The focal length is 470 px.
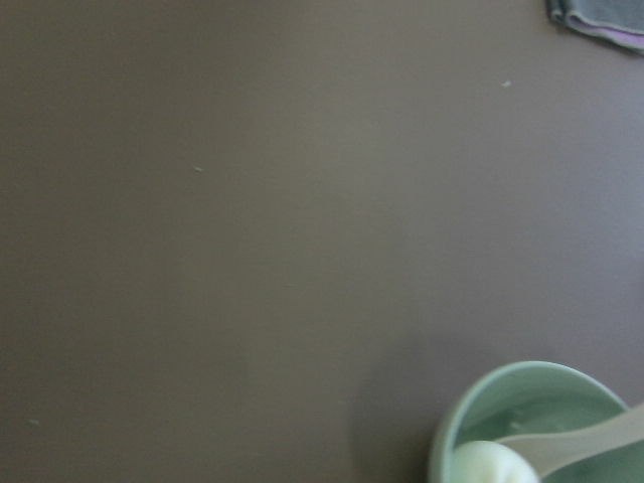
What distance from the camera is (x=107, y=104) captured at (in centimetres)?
31.6

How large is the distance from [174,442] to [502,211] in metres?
0.269

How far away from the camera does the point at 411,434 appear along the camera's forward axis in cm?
28.5

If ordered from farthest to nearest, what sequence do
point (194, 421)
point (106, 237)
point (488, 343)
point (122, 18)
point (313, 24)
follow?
point (313, 24) > point (122, 18) > point (488, 343) > point (106, 237) > point (194, 421)

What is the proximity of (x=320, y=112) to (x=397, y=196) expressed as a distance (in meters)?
0.085

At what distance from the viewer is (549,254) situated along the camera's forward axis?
1.130 ft

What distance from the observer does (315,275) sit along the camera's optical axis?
305 millimetres

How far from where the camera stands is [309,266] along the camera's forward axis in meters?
0.307

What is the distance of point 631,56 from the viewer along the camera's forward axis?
0.432 metres

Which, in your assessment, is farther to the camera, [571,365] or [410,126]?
[410,126]

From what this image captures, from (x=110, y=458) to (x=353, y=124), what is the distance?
0.869 feet

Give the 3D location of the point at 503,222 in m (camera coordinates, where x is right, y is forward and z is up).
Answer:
(0.134, 0.345, 0.016)

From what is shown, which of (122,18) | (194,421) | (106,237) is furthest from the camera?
(122,18)

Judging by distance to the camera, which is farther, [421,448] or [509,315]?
[509,315]

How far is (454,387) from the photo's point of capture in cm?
29.9

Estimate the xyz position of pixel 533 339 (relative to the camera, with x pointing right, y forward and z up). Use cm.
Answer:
(14.5, 32.0, -6.5)

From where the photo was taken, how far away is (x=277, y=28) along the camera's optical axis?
1.193 ft

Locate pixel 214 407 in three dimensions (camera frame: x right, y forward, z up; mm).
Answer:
(-62, 268, -93)

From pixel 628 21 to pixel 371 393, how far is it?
0.430 meters

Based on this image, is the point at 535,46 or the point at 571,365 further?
the point at 535,46

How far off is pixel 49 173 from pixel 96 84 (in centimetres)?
7.2

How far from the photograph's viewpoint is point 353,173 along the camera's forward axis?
335mm
